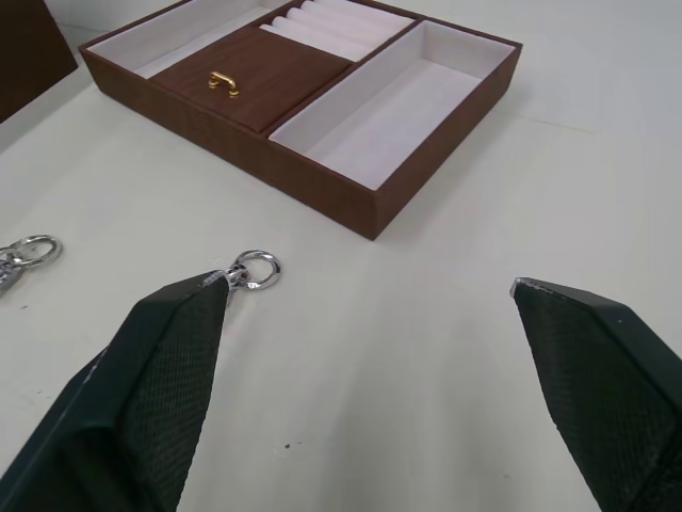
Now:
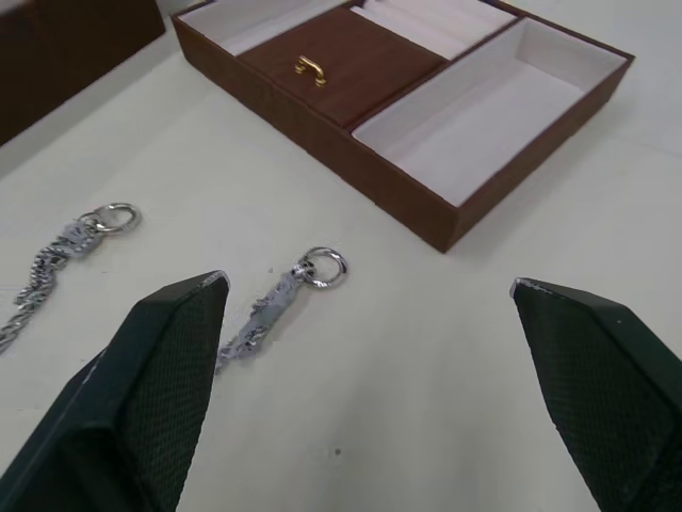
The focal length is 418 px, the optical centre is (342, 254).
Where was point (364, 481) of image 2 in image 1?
[317, 469]
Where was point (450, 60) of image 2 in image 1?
[357, 62]
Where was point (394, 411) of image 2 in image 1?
[340, 395]
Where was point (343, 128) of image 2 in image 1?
[260, 133]
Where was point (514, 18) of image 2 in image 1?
[413, 21]
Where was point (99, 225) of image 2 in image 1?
[16, 259]
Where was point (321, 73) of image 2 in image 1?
[233, 85]
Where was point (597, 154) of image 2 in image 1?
[504, 134]
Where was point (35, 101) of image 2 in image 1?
out of view
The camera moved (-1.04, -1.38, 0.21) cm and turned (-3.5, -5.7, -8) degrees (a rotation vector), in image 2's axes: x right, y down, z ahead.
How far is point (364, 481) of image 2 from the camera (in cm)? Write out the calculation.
Same point in image 1: (317, 469)
Lens distortion: small
Corrected for the turn = (317, 469) rotated by (3.5, 5.7, 8) degrees = (332, 434)
Disparity in y = 434 − 481 = -47 px
Pixels from centre = 434 − 254 = 180 px
Depth = (focal length × move down − pixels from centre × move ahead) ÷ disparity = (418 × (-1.38) − 180 × 0.21) ÷ (-47) = (-576.84 − 37.8) ÷ (-47) = -614.64 ÷ (-47) = 13.1 cm
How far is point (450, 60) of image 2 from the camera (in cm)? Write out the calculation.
Same point in image 1: (357, 62)
Lens distortion: small
Corrected for the turn = (357, 62) rotated by (3.5, 5.7, 8) degrees = (430, 35)
Disparity in y = 35 − 60 = -25 px
Pixels from centre = 35 − 254 = -219 px
Depth = (focal length × move down − pixels from centre × move ahead) ÷ disparity = (418 × (-1.38) − (-219) × 0.21) ÷ (-25) = (-576.84 − (-45.99)) ÷ (-25) = -530.85 ÷ (-25) = 21.2 cm
